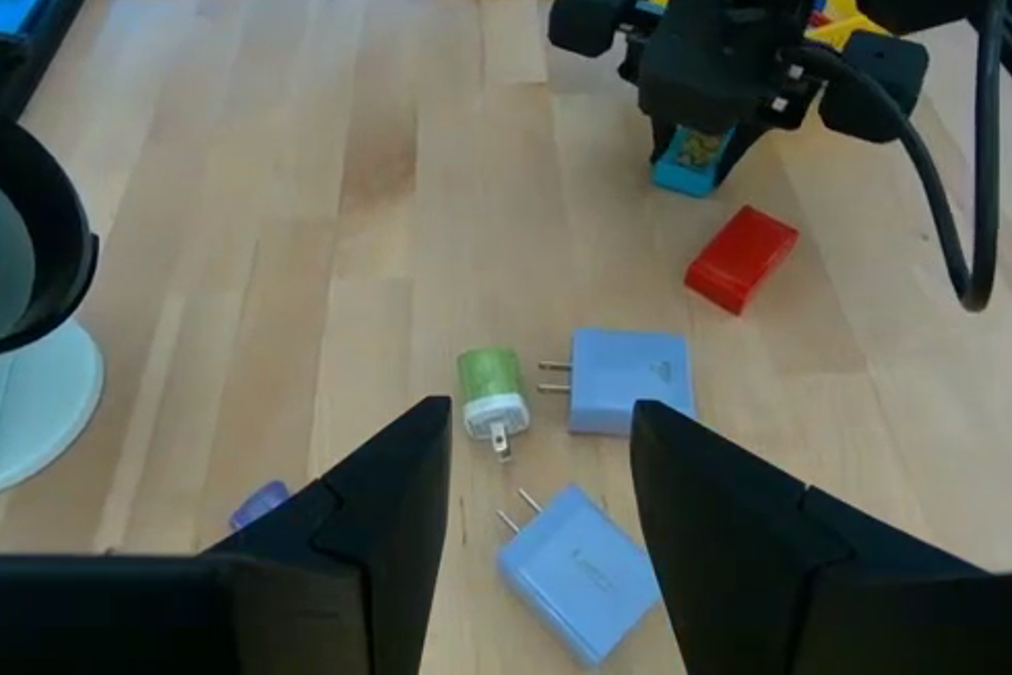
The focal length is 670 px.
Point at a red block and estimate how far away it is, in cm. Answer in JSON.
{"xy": [752, 242], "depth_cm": 36.7}
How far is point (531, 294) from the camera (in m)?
0.37
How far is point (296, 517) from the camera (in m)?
0.07
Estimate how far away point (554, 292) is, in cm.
37.3
